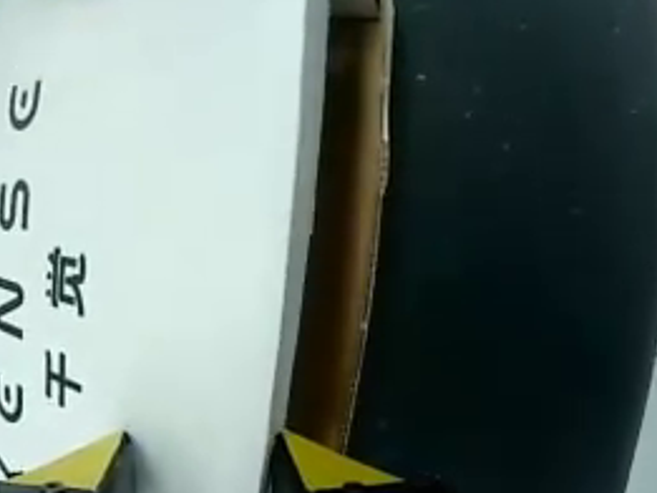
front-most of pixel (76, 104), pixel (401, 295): Pixel (76, 104).
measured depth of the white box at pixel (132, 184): 11.1 cm.
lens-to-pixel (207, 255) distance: 10.6 cm.
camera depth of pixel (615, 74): 13.6 cm.
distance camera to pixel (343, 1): 12.5 cm.
